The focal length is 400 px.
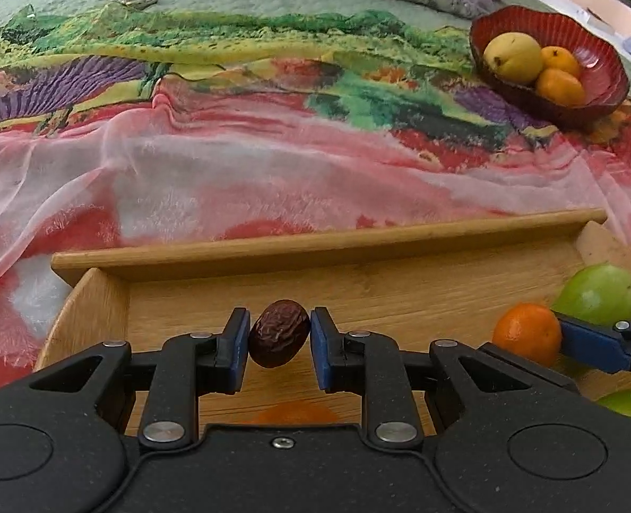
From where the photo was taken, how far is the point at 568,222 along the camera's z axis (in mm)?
237

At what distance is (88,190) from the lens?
8.53 inches

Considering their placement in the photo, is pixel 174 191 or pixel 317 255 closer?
pixel 317 255

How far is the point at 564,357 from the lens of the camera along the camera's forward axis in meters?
0.18

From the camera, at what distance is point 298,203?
246mm

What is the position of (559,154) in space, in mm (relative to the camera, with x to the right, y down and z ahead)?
(235, -90, 318)

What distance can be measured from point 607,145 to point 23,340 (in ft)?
1.78

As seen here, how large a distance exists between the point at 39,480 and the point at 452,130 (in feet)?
1.17

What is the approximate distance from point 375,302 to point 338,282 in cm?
2.2

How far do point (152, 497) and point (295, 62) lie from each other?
35.6 cm

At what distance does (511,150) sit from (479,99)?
0.07 meters

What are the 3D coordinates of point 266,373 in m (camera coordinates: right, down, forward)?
(-0.022, 0.053, 0.173)

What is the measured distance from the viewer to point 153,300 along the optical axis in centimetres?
18.7

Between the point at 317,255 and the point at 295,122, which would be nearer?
the point at 317,255

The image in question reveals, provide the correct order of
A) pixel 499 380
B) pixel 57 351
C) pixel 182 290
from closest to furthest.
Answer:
pixel 499 380 → pixel 57 351 → pixel 182 290

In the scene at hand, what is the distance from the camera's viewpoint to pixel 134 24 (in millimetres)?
414

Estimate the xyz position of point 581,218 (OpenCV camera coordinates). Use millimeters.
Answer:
(195, -22, 240)

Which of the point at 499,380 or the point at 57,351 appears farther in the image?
the point at 57,351

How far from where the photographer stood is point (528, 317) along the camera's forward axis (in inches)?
6.10

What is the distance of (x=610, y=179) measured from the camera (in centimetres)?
28.8

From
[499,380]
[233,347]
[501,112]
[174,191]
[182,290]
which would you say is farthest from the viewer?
[501,112]

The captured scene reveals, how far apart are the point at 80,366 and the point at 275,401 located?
0.331 ft

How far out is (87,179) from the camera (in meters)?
0.22
